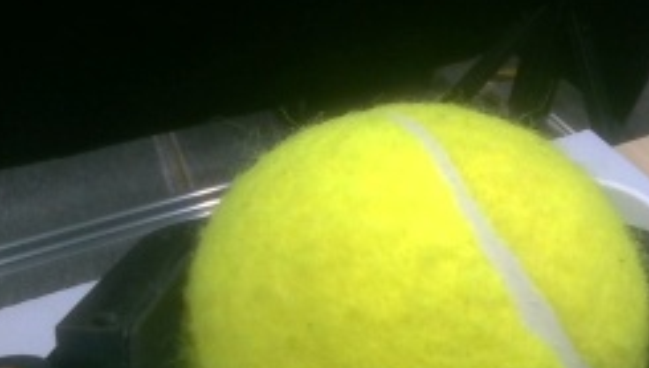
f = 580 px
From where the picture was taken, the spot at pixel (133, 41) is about 104.6 cm away.
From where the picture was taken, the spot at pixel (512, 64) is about 159.0 cm away.
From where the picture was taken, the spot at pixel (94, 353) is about 6.4 cm away.
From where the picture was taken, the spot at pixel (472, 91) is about 133.6 cm away.
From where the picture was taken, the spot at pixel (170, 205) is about 123.4 cm away.
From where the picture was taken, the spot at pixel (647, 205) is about 18.2 cm away.
